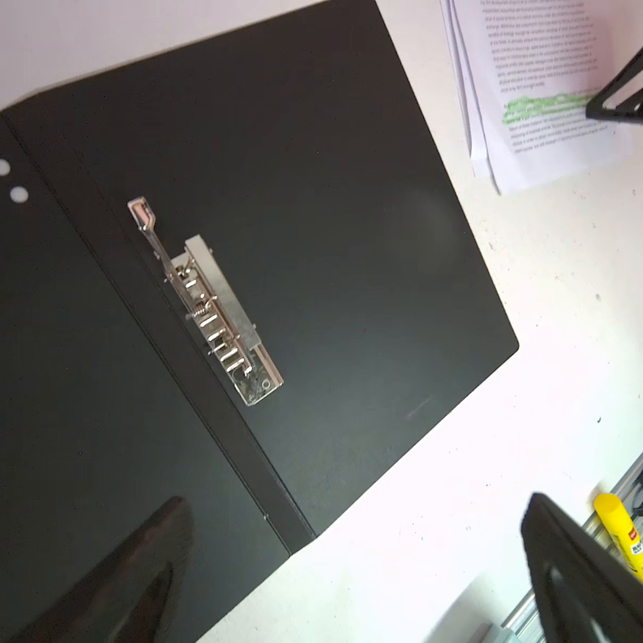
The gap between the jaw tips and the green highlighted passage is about 370 mm.
